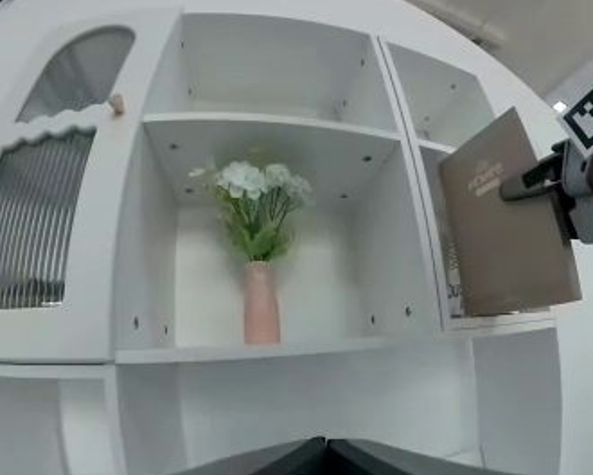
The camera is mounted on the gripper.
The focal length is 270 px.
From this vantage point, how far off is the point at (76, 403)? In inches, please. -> Roughly 15.3 inches.
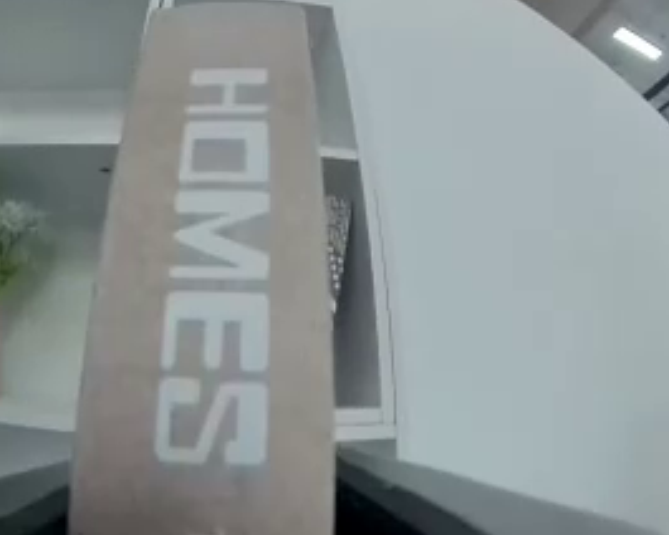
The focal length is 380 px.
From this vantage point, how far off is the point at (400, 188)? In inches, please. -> Roughly 30.0 inches.
